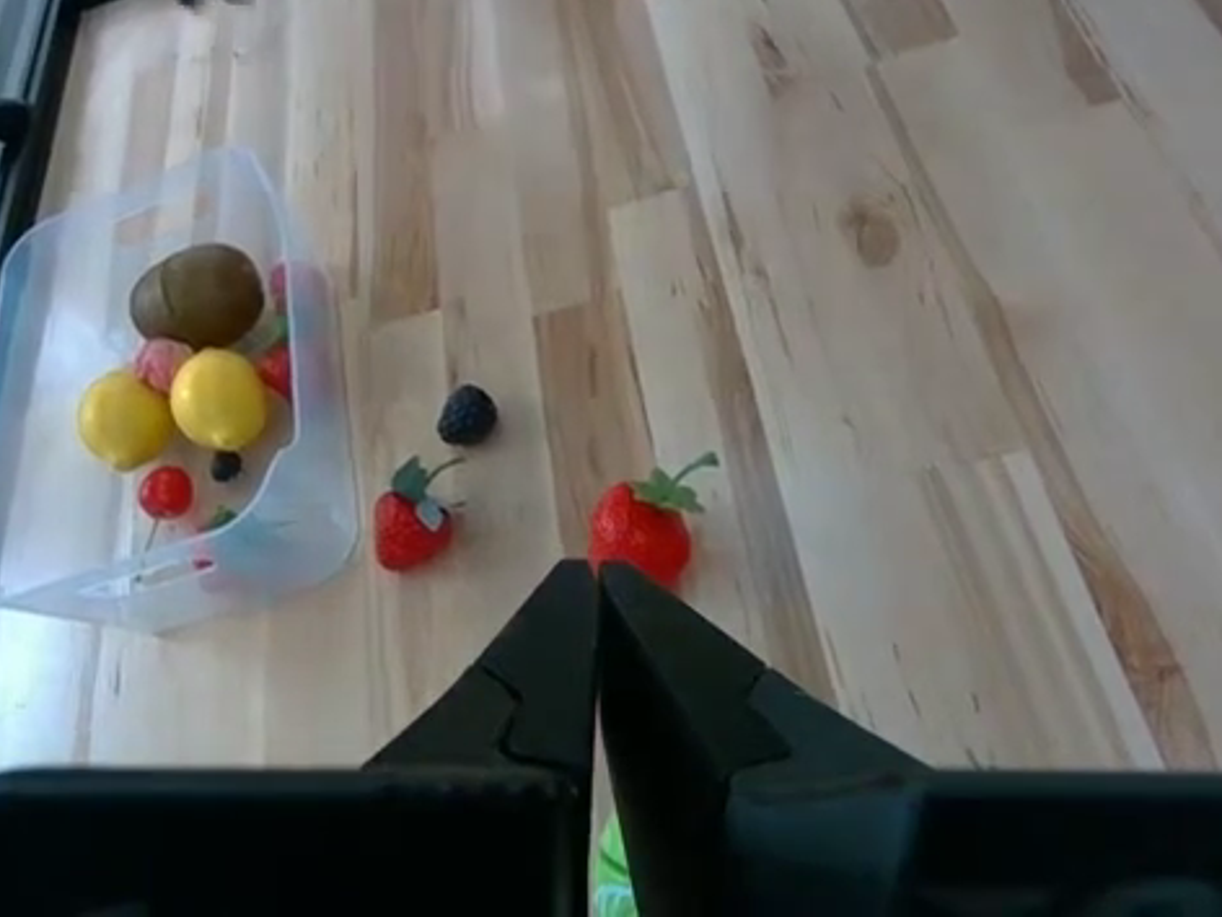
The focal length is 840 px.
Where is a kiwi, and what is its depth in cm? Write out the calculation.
Location: (195, 291)
Endpoints: (130, 296), (265, 296)
Span in the image = 265 - 130 = 135 px
Real span ≈ 6.4 cm
Distance from the camera = focal length · real span / span in the image = 840 · 6.4 / 135 = 39.8 cm
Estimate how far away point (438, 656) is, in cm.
33.0
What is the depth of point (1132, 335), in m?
0.304
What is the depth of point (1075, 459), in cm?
29.2
